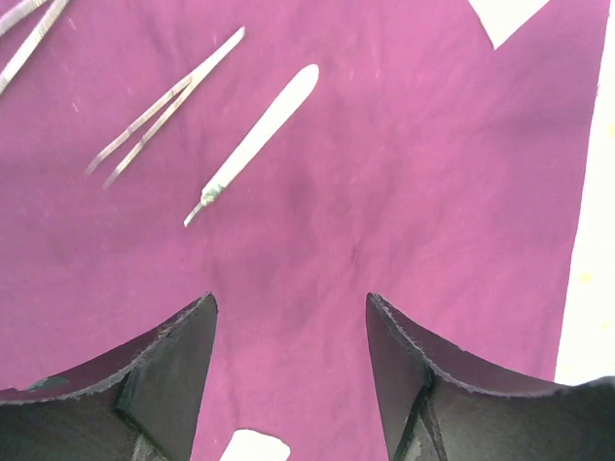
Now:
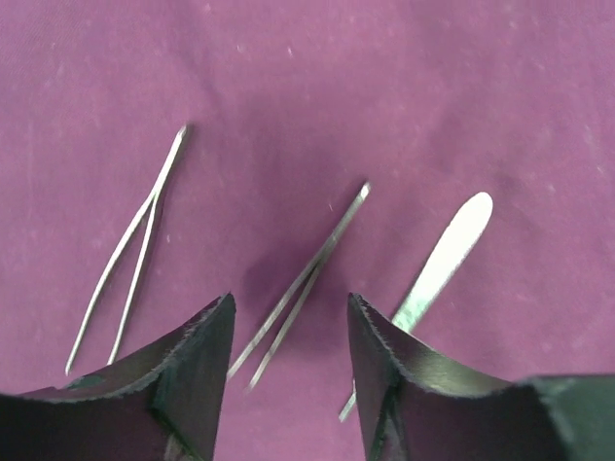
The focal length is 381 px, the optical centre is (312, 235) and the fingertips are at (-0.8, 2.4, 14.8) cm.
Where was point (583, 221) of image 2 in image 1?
[365, 102]
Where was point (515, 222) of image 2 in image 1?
[329, 91]
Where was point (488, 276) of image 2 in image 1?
[308, 125]
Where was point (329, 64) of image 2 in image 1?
out of view
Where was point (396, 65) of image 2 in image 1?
out of view
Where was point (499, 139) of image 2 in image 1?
[328, 31]
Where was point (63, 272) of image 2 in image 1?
out of view
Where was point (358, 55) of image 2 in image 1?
out of view
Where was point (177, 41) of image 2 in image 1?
out of view
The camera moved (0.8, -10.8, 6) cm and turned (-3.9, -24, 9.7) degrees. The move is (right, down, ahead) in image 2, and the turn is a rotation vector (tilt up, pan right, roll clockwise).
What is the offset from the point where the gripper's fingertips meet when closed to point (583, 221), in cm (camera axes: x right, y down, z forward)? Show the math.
Same point in image 1: (365, 102)
Lens distortion: small
Corrected for the turn = (365, 102) rotated by (3.9, 24, -9.7) degrees = (521, 25)
Disparity in y = 25 − 221 = -196 px
Pixels from centre = 25 − 235 = -210 px
Depth = (focal length × move down − pixels from centre × move ahead) / disparity = (381 × (-10.8) − (-210) × 6) / (-196) = (-4114.8 − (-1260)) / (-196) = -2854.8 / (-196) = 14.6 cm
Right of the camera ≈ 10.6 cm
Down from the camera ≈ -0.6 cm
From the fingertips = (right, down, depth) − fingertips = (10.6, -0.6, 14.6) − (-0.8, 2.4, 14.8) = (11.4, -3.0, -0.2) cm
Between the fingers? no
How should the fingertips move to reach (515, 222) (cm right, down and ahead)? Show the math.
Same point in image 1: (329, 91)
Lens distortion: small
Corrected for the turn = (329, 91) rotated by (3.9, 24, -9.7) degrees = (473, 28)
Disparity in y = 28 − 222 = -194 px
Pixels from centre = 28 − 235 = -207 px
Depth = (focal length × move down − pixels from centre × move ahead) / disparity = (381 × (-10.8) − (-207) × 6) / (-194) = (-4114.8 − (-1242)) / (-194) = -2872.8 / (-194) = 14.8 cm
Right of the camera = (x − centre x) × depth / focal length = (515 − 312) × 14.8 / 381 = 7.9 cm
Down from the camera = (y − centre y) × depth / focal length = (222 − 235) × 14.8 / 381 = -0.5 cm
From the fingertips = (right, down, depth) − fingertips = (7.9, -0.5, 14.8) − (-0.8, 2.4, 14.8) = (8.7, -2.9, 0.0) cm
Between the fingers? no
